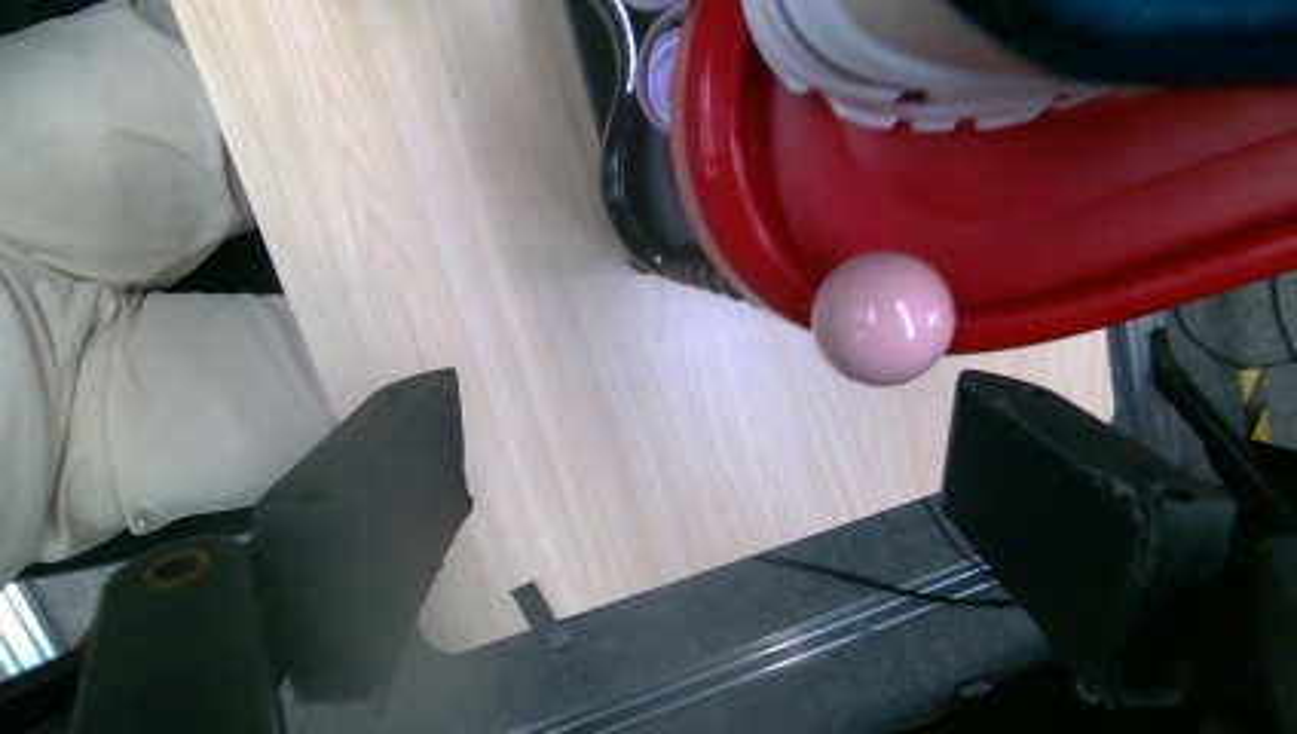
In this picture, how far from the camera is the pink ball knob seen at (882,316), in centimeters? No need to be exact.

about 15 cm

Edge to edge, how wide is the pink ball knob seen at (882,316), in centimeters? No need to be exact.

about 3 cm

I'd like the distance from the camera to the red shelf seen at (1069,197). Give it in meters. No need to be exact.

about 0.16 m

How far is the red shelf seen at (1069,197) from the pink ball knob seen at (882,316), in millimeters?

about 61 mm

